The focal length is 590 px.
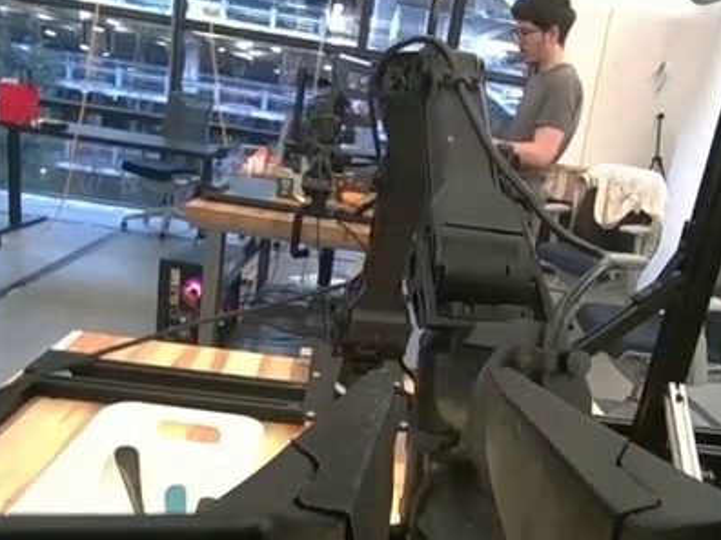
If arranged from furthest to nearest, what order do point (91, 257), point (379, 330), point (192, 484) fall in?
point (91, 257), point (379, 330), point (192, 484)

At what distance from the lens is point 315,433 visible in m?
0.077

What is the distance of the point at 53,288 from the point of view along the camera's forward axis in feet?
10.936

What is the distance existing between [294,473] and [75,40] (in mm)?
4899

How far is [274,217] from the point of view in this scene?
1892mm

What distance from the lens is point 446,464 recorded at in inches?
12.51

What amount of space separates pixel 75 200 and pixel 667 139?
447.3cm

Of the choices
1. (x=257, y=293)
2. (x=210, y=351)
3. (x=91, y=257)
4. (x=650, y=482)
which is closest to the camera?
(x=650, y=482)

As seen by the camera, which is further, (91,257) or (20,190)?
(20,190)

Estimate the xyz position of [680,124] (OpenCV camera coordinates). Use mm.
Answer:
(2413, -1098, 4340)

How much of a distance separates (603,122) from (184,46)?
308.8 centimetres

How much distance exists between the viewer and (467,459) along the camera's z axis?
31.5 cm

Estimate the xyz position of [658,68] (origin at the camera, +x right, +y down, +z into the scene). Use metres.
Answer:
(2.209, -1.496, 4.285)

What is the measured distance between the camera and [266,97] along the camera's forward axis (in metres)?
4.208

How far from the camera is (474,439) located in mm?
274

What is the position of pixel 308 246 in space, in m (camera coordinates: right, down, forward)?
(-0.160, -0.073, 1.889)

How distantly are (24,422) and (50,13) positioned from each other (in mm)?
4476

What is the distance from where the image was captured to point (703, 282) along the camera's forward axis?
64.1cm

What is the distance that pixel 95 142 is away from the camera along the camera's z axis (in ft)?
12.970

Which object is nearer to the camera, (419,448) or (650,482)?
(650,482)

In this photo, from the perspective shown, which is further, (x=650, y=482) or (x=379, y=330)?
(x=379, y=330)

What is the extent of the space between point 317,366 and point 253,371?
0.284 feet

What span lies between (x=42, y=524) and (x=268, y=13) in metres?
4.555
